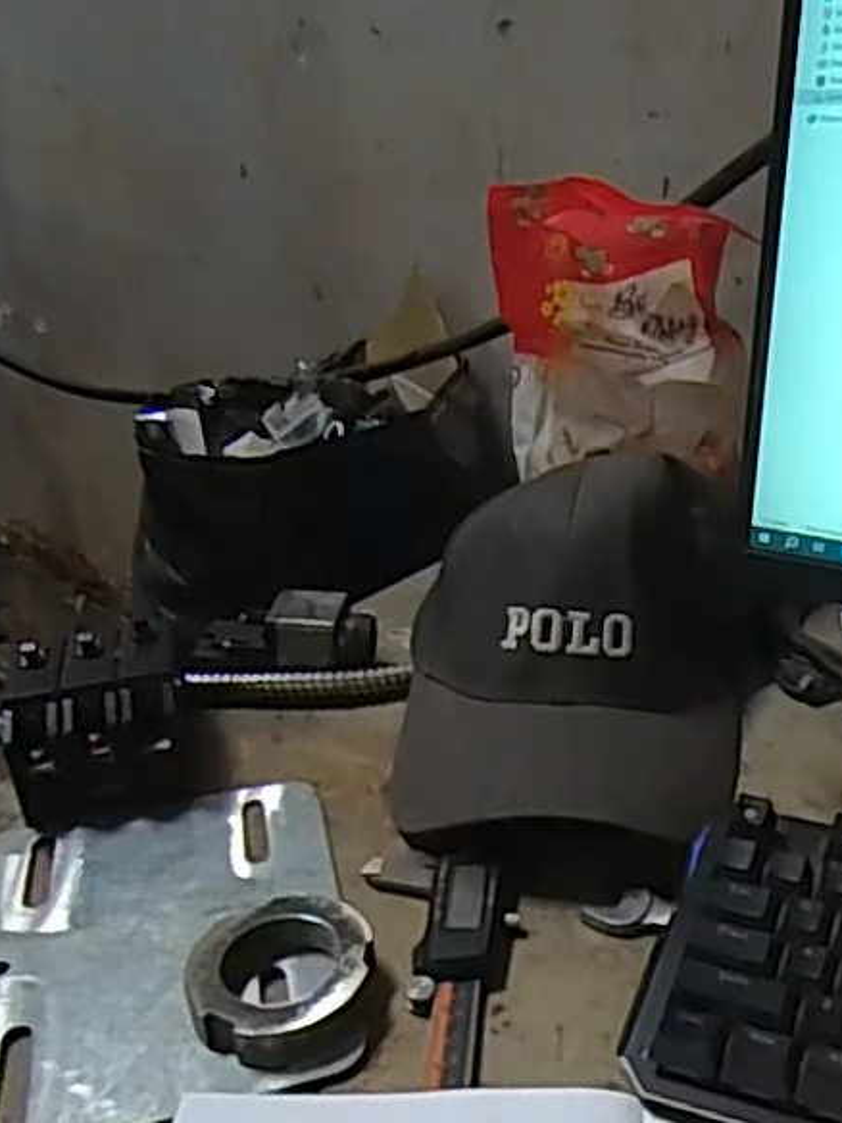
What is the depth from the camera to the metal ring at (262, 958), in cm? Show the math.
Opposite edges: (183, 987), (380, 987)
Actual size across the view ~ 7.3 cm
Size in the image = 380 - 183 = 197 px
Focal length ~ 1130 px
Depth = focal length * actual size / size in the image = 1130 * 7.3 / 197 = 41.9 cm
